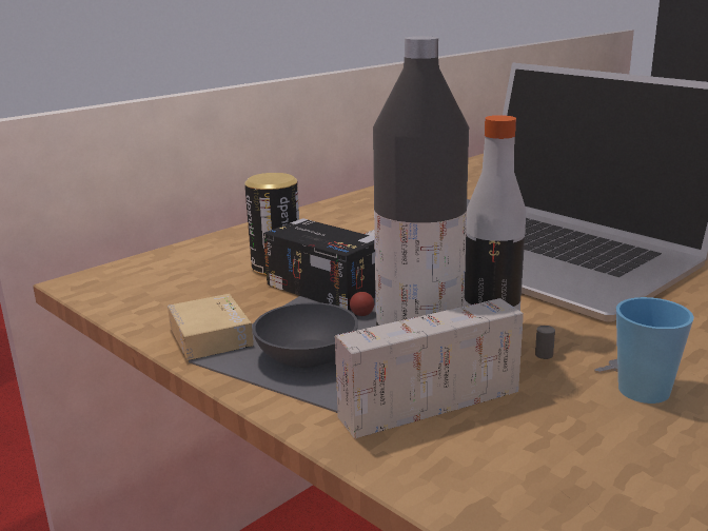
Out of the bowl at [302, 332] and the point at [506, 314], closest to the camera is the point at [506, 314].
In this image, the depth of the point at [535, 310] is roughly 87cm.
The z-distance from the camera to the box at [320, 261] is 88cm.
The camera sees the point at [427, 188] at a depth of 67cm.
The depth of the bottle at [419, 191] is 67cm.
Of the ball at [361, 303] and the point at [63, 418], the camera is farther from the point at [63, 418].
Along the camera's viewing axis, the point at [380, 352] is 63cm out.
